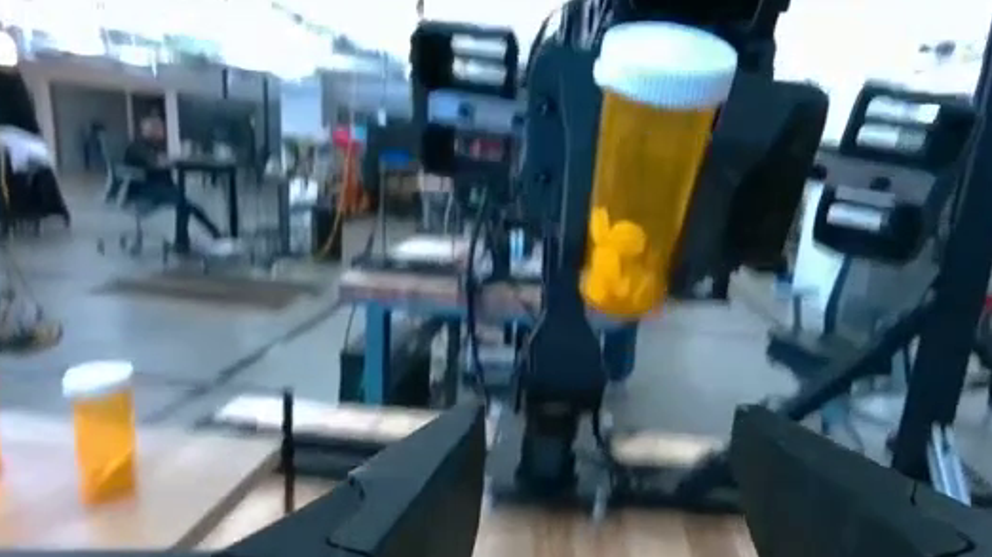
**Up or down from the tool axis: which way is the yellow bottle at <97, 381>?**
down

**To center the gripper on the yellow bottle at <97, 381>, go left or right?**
left

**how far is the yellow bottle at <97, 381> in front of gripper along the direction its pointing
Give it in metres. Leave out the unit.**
0.163

